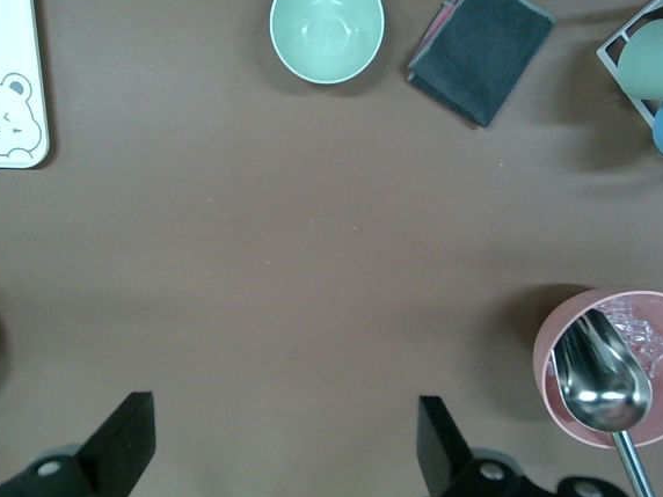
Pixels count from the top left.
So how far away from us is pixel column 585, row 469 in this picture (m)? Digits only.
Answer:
0.64
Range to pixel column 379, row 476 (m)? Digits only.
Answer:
0.64
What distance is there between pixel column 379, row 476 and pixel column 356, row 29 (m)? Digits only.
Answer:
0.59
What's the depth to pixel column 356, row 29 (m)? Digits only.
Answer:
0.50
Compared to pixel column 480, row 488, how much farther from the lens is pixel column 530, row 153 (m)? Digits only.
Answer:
0.45
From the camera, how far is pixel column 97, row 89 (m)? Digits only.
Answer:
0.52
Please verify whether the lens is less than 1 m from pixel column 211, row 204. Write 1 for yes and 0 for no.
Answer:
1
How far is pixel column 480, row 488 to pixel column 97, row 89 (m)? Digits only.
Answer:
0.58
